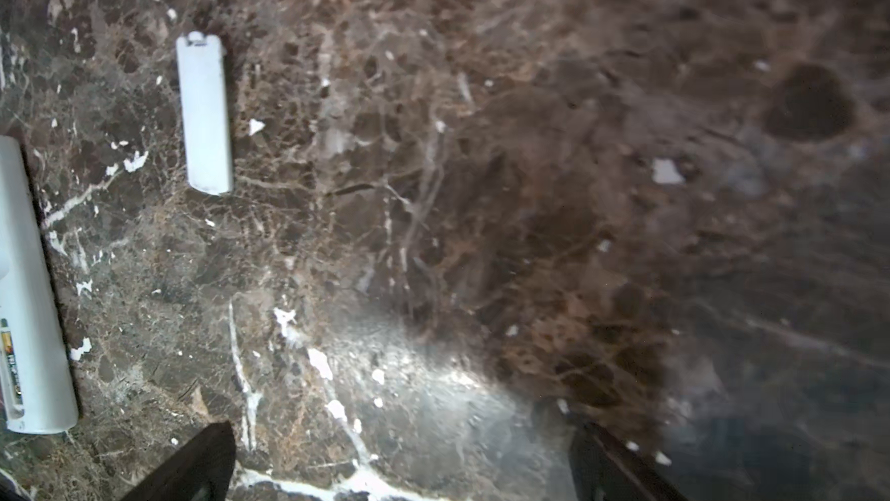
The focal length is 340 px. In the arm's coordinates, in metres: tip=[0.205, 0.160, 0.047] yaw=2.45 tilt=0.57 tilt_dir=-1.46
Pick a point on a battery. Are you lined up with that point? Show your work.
Battery: pixel (10, 358)
Going straight down, the gripper lands at: (437, 383)
Offset right in the image ≈ -0.288 m
Offset up in the image ≈ -0.028 m (as if seen from straight overhead; perspective puts the point's pixel above the landing spot)
Image right, in the arm's axes = (cos(yaw), sin(yaw)) = (cos(2.45), sin(2.45)) = (-0.770, 0.638)
Image up, in the arm's axes = (-sin(yaw), cos(yaw)) = (-0.638, -0.770)
Move = offset right * image right + offset up * image up = -0.288 * (-0.770, 0.638) + (-0.028) * (-0.638, -0.770) = (0.240, -0.162) m
New position = tip + move = (0.205, 0.160) + (0.240, -0.162) = (0.445, -0.002) m
Distance to move = sqrt(0.240^2 + (-0.162)^2) = 0.290 m
Lined up (within 0.02 m)? 0.290 >= 0.02, so no
